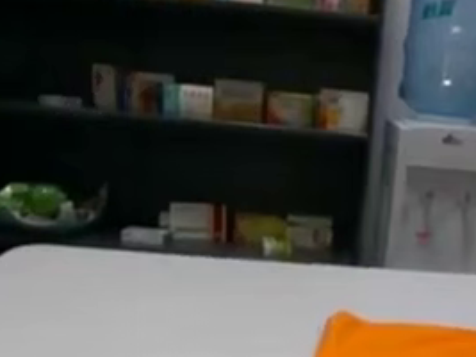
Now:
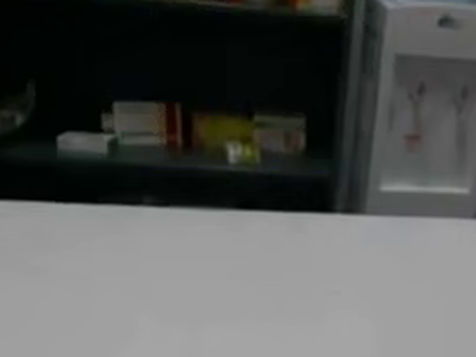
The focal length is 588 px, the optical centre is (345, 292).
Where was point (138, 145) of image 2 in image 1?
[188, 239]
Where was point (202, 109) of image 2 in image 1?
[243, 210]
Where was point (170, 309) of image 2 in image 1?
[213, 309]
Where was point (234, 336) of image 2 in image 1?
[252, 323]
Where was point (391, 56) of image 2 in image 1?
[403, 167]
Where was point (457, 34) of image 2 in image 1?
[459, 150]
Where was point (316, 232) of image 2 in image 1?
[314, 275]
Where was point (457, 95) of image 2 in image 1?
[461, 200]
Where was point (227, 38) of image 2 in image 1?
[268, 153]
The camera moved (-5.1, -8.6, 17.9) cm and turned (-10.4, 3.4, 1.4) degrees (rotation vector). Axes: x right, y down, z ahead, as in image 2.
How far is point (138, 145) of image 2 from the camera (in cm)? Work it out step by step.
Match in image 1: (188, 239)
Lens distortion: small
Corrected for the turn = (188, 239) rotated by (10.4, -3.4, -1.4) degrees = (141, 131)
Parallax in y = 131 − 145 = -14 px
Pixels from centre = 131 − 292 = -161 px
Depth = (focal length × move down − pixels from centre × move ahead) ÷ parallax = (588 × (-8.6) − (-161) × 17.9) ÷ (-14) = (-5056.8 − (-2881.9)) ÷ (-14) = -2174.9 ÷ (-14) = 155.3 cm
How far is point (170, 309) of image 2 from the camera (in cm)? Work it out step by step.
Match in image 1: (213, 309)
Lens distortion: small
Corrected for the turn = (213, 309) rotated by (10.4, -3.4, -1.4) degrees = (173, 205)
Parallax in y = 205 − 309 = -104 px
Pixels from centre = 205 − 292 = -87 px
Depth = (focal length × move down − pixels from centre × move ahead) ÷ parallax = (588 × (-8.6) − (-87) × 17.9) ÷ (-104) = (-5056.8 − (-1557.3)) ÷ (-104) = -3499.5 ÷ (-104) = 33.6 cm
